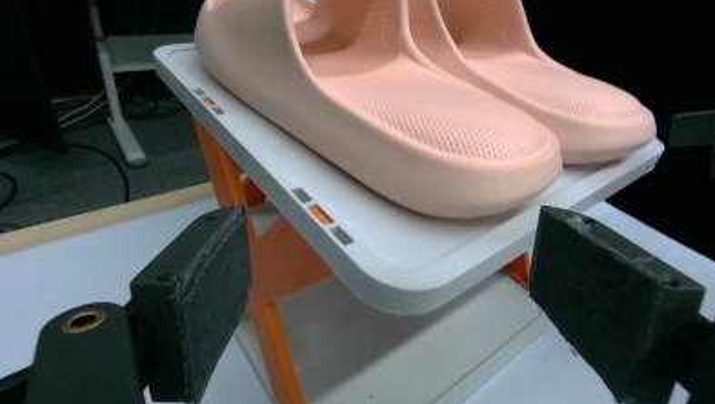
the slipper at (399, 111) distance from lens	0.160 m
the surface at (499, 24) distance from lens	0.285 m
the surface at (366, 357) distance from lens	0.286 m
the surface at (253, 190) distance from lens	0.393 m
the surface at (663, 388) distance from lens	0.069 m
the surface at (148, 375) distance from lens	0.064 m
